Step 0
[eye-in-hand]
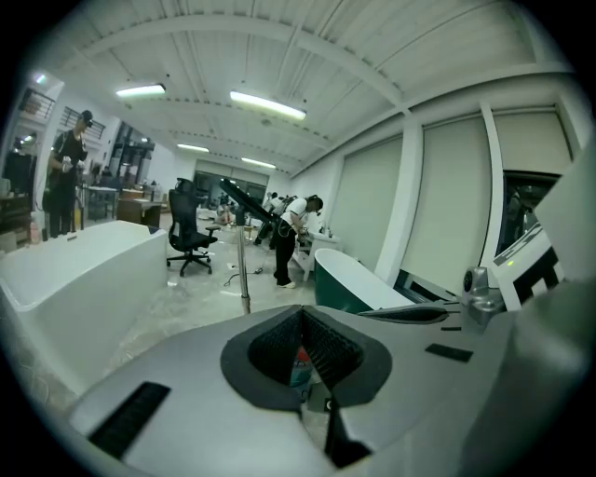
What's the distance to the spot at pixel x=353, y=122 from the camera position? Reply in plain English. Estimated at 6.7 ft.
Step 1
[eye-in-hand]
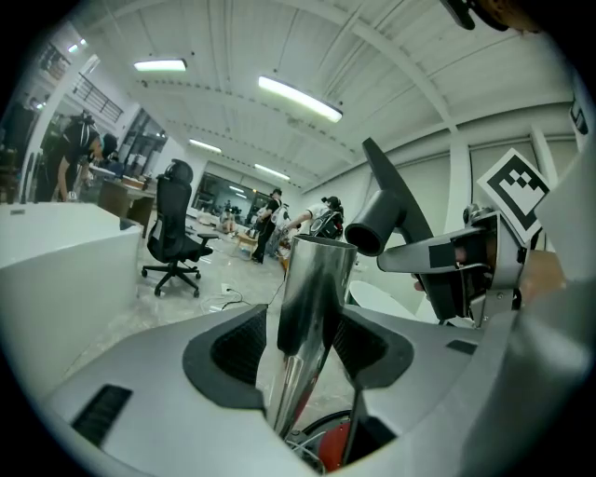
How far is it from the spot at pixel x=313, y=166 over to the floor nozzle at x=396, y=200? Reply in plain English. That's roughly 14.3 ft.
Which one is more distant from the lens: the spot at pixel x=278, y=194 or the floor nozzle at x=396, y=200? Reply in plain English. The more distant is the spot at pixel x=278, y=194.
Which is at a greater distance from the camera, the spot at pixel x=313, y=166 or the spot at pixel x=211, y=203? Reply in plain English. The farther one is the spot at pixel x=211, y=203.
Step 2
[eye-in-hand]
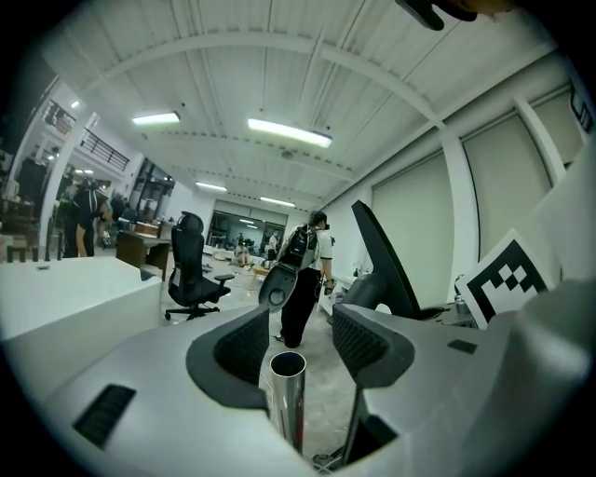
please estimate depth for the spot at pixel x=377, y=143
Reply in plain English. The spot at pixel x=377, y=143 sits about 6.2 ft away.
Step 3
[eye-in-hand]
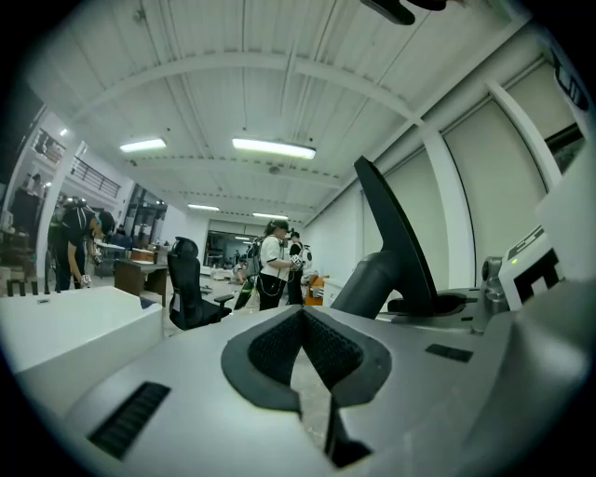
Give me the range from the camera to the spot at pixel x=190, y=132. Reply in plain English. It's roughly 5.4 ft from the lens.
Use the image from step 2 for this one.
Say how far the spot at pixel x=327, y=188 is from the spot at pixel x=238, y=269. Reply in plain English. Straight line: 12.3 ft.
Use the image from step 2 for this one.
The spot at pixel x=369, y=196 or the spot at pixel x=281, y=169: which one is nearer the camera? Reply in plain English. Should be the spot at pixel x=369, y=196.
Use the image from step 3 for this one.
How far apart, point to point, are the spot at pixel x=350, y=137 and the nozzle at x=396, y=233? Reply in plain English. The distance is about 7.7 ft.
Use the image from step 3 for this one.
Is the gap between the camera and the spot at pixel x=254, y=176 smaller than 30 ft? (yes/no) Yes
